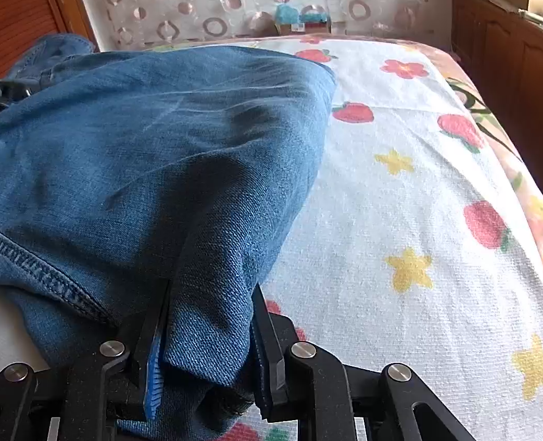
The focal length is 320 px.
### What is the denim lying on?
The denim is lying on a white sheet with a fruit print.

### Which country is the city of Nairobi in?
Nairobi is in Kenya.

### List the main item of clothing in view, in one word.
Jeans

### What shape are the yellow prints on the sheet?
Flower or star shaped

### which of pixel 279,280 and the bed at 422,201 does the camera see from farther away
Of pixel 279,280 and the bed at 422,201, the more distant from the viewpoint is the bed at 422,201.

